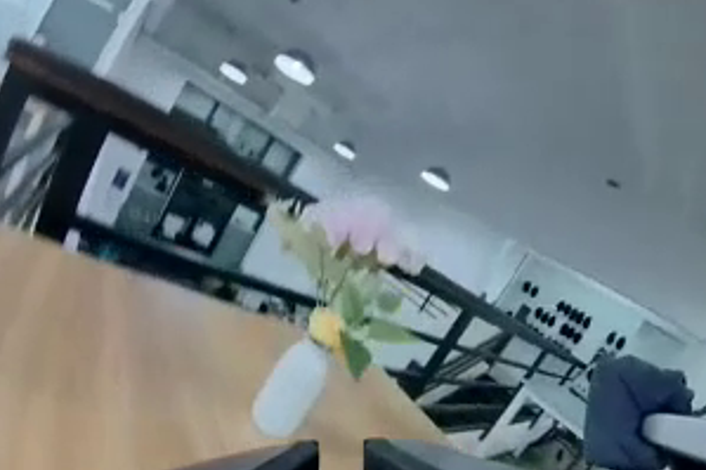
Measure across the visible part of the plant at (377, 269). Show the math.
Physical size ~ 12.7 cm
Endpoints: (314, 291), (419, 255)
Size in the image = sqrt((419 - 314)**2 + (291 - 255)**2) = 111 px
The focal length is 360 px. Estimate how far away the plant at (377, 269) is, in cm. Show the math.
Distance from the camera = focal length * physical size / size in the image = 360 * 12.7 / 111 = 41.2 cm
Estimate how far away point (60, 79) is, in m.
0.433
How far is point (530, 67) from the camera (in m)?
3.145
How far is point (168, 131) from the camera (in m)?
0.560
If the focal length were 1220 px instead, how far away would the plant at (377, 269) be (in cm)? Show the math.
Distance from the camera = focal length * physical size / size in the image = 1220 * 12.7 / 111 = 139.6 cm
